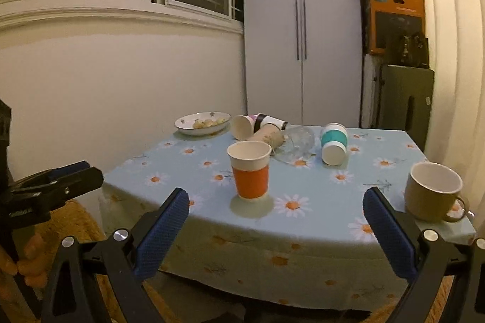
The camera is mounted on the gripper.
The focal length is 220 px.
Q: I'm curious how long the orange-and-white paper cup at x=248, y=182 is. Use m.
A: Roughly 0.103 metres.
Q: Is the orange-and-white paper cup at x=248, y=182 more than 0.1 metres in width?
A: No.
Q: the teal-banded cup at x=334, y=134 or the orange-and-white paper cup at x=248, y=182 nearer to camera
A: The orange-and-white paper cup.
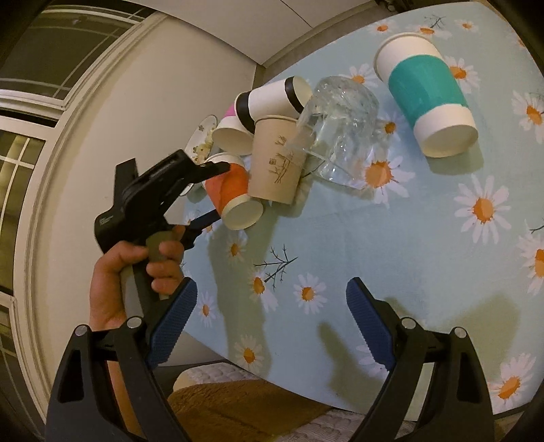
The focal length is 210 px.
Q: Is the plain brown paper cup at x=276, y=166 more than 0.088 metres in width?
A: No.
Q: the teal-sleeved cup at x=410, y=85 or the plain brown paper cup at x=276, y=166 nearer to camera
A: The teal-sleeved cup.
